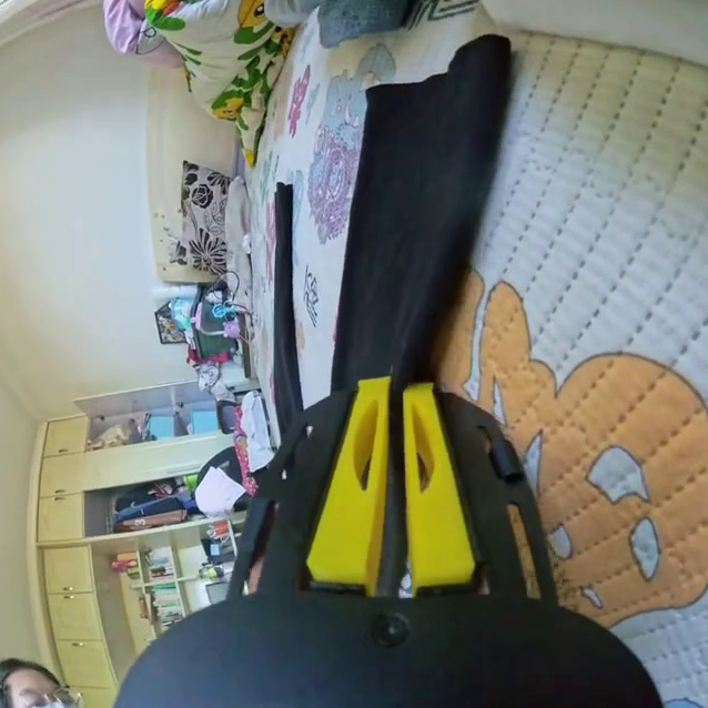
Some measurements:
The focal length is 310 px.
**Give the depth of the point at <413, 139> relative to the camera. [meters] No need to be exact. Digits only.**
0.15

**How much farther into the scene does the point at <290, 168> lie than the point at <578, 602>, in meters? No need to be exact. Digits only.**
0.41

**What's the distance from my viewpoint to the point at <647, 413>, in meters? No need to be exact. Digits only.**
0.06

**From this vantage point, how far off is the point at <194, 203>, in meters? No need to be exact. Digits only.**
1.64

